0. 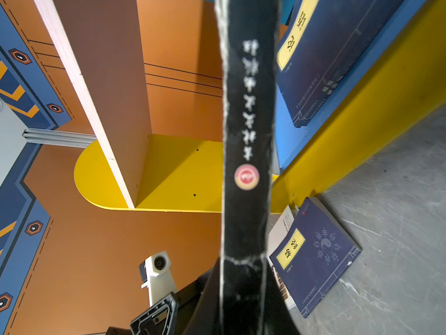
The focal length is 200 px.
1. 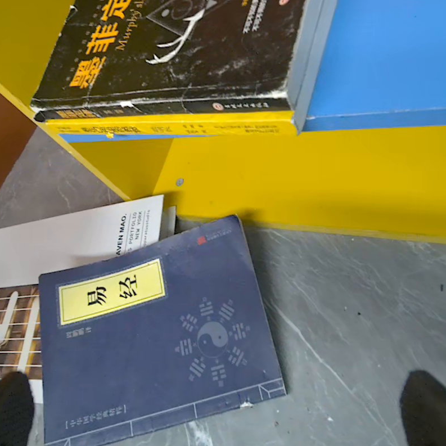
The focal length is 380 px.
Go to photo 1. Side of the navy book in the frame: left.
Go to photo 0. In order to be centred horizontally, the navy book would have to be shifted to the left.
